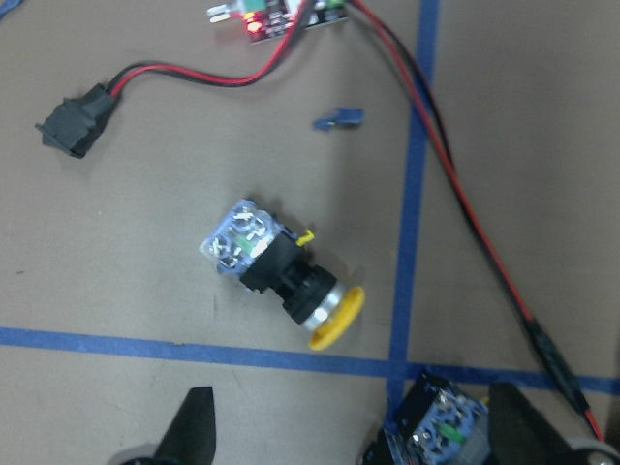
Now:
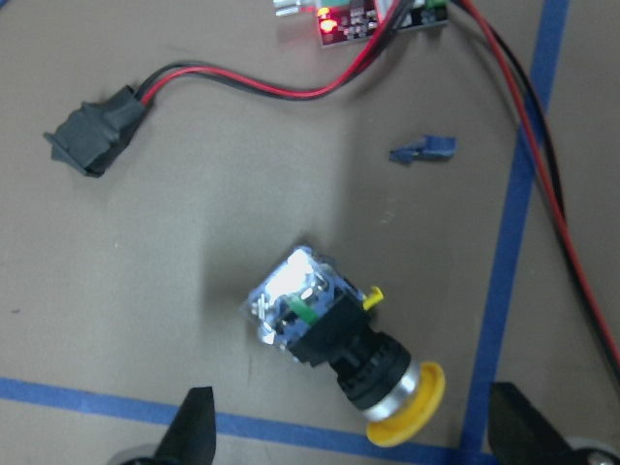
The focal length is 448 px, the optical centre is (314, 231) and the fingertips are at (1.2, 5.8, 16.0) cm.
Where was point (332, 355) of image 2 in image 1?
[274, 282]
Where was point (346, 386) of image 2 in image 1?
[287, 305]
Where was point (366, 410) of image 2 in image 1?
[303, 322]
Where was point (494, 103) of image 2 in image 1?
[390, 80]
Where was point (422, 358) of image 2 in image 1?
[352, 286]
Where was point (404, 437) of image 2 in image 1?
[332, 338]
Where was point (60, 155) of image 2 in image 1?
[49, 141]
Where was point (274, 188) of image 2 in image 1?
[223, 158]
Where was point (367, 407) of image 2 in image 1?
[304, 319]
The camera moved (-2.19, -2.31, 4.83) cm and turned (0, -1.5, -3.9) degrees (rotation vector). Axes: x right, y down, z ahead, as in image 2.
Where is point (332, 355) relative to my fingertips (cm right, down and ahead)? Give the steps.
Same point in image 1: (274, 282)
Lens distortion: small
Corrected for the turn = (274, 282) rotated by (0, 1.5, 3.9) degrees = (282, 279)
Disparity in y = 279 - 355 = -76 px
Pixels from centre = 279 - 231 = 48 px
Depth = (focal length * move down - pixels from centre * move ahead) / disparity = (448 * (-2.31) - 48 * 4.83) / (-76) = (-1034.88 - 231.84) / (-76) = -1266.72 / (-76) = 16.7 cm
Right of the camera = (x - centre x) * depth / focal length = (332 - 314) * 16.7 / 448 = 0.7 cm
Down from the camera = (y - centre y) * depth / focal length = (355 - 231) * 16.7 / 448 = 4.6 cm
From the fingertips = (right, down, depth) - fingertips = (0.7, 4.6, 16.7) - (1.2, 5.8, 16.0) = (-0.5, -1.2, 0.7) cm
Would the fingertips close on that exact spot? maybe
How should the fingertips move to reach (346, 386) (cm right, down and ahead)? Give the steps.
Same point in image 1: (287, 305)
Lens distortion: small
Corrected for the turn = (287, 305) rotated by (0, 1.5, 3.9) degrees = (294, 303)
Disparity in y = 303 - 386 = -83 px
Pixels from centre = 303 - 231 = 72 px
Depth = (focal length * move down - pixels from centre * move ahead) / disparity = (448 * (-2.31) - 72 * 4.83) / (-83) = (-1034.88 - 347.76) / (-83) = -1382.64 / (-83) = 16.7 cm
Right of the camera = (x - centre x) * depth / focal length = (346 - 314) * 16.7 / 448 = 1.2 cm
Down from the camera = (y - centre y) * depth / focal length = (386 - 231) * 16.7 / 448 = 5.8 cm
From the fingertips = (right, down, depth) - fingertips = (1.2, 5.8, 16.7) - (1.2, 5.8, 16.0) = (0.0, 0.0, 0.7) cm
Would the fingertips close on that exact spot? maybe
